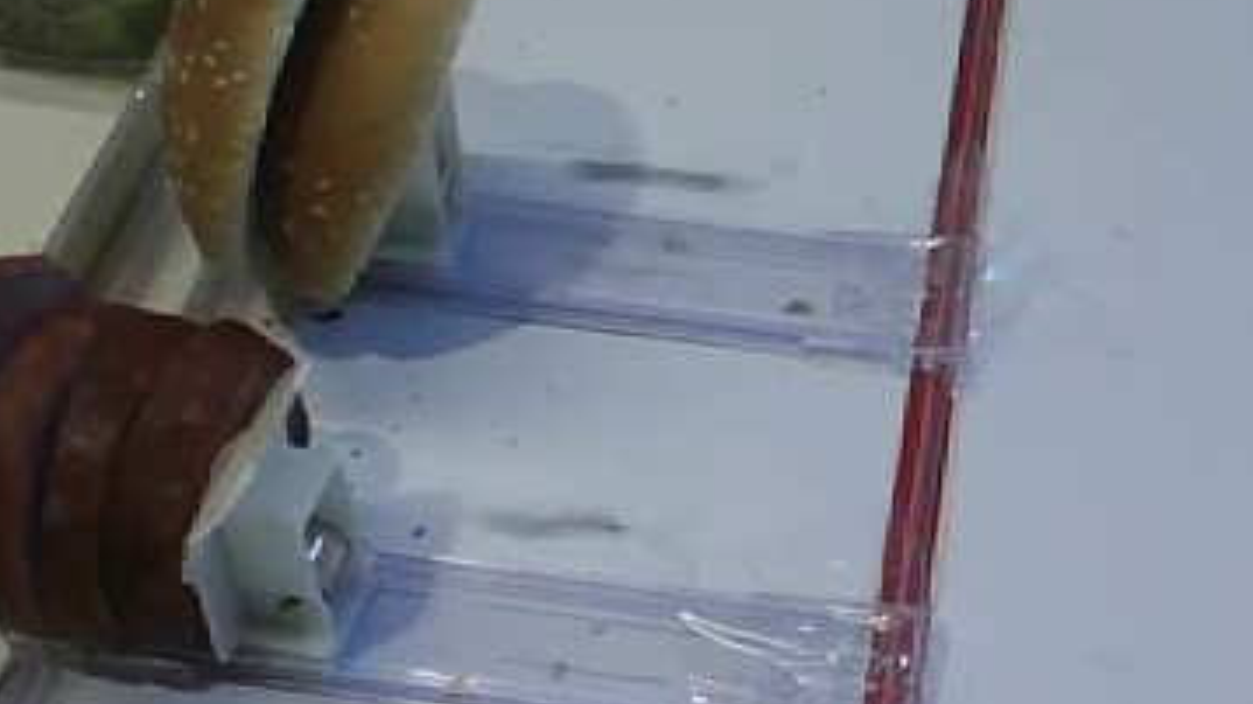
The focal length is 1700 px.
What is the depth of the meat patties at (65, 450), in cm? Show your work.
Real size ≈ 6.2 cm
Endpoints: (5, 633), (113, 304)
Apparent size = √((113 - 5)² + (633 - 304)²) = 346 px
Depth = focal length × real size / apparent size = 1700 × 6.2 / 346 = 30.5 cm
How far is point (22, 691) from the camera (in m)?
0.332
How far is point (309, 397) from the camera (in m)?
0.378
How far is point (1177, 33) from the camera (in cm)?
45.6
